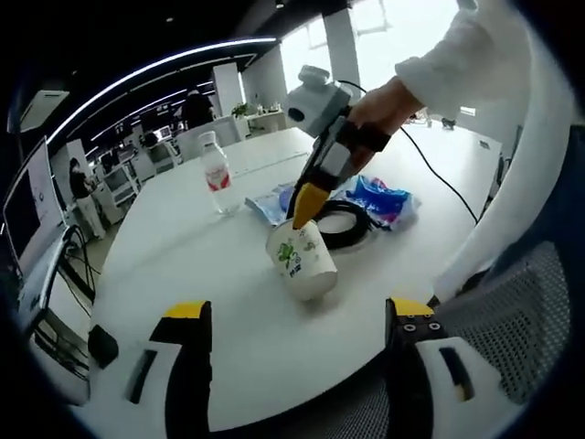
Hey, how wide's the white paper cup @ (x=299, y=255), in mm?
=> 58 mm
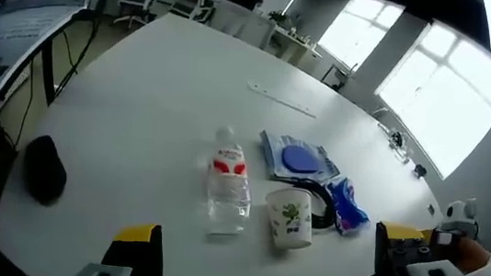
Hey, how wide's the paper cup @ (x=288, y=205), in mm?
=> 60 mm
